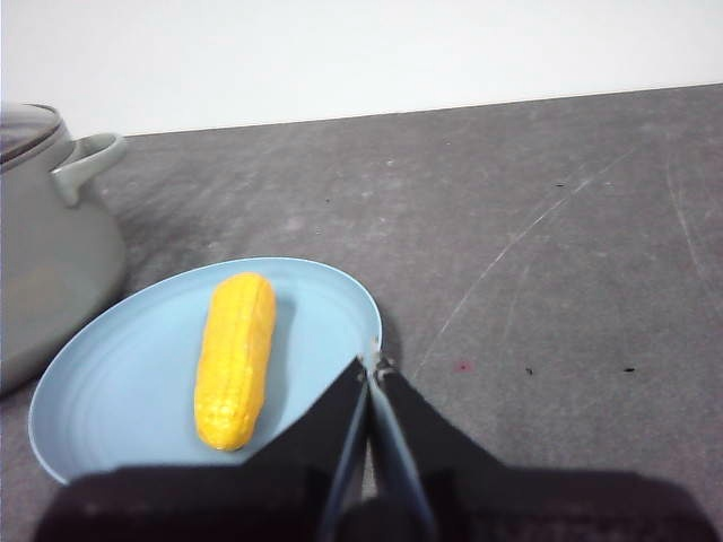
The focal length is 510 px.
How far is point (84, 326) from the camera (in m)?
0.336
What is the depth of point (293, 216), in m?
0.498
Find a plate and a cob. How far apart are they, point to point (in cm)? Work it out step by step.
Plate: at (103, 395), depth: about 30.4 cm
Cob: at (235, 357), depth: about 27.2 cm
Gap across the image: about 9.1 cm
Depth gap = 30.4 - 27.2 = 3.2 cm
Total distance = sqrt(gap across the image^2 + depth gap^2) = sqrt(9.1^2 + 3.2^2) = 9.6 cm
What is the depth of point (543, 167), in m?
0.519
